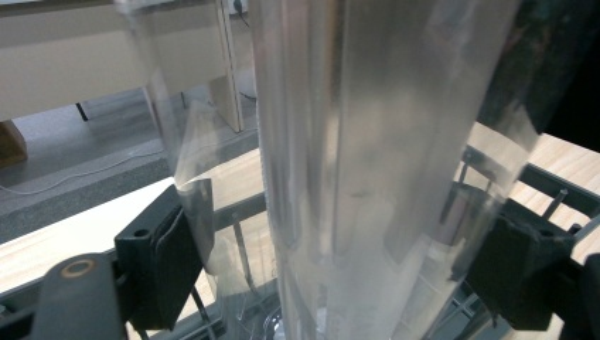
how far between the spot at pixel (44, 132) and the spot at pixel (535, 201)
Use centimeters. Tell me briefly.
distance from the spot at pixel (44, 132) to the spot at pixel (535, 201) is roughly 215.2cm

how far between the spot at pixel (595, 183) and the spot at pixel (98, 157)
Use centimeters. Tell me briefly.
distance from the spot at pixel (595, 183) to the spot at pixel (98, 157) is roughly 173.6cm

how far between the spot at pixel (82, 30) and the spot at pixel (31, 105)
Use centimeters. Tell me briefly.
distance from the spot at pixel (82, 30) to the spot at pixel (31, 105) is roughly 34.4cm

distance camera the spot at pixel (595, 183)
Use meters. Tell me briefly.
The camera sees the spot at pixel (595, 183) at a depth of 0.288m.

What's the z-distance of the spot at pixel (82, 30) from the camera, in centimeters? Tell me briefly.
The z-distance from the camera to the spot at pixel (82, 30) is 109.6cm.

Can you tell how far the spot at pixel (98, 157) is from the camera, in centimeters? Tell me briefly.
The spot at pixel (98, 157) is at a depth of 148.1cm.

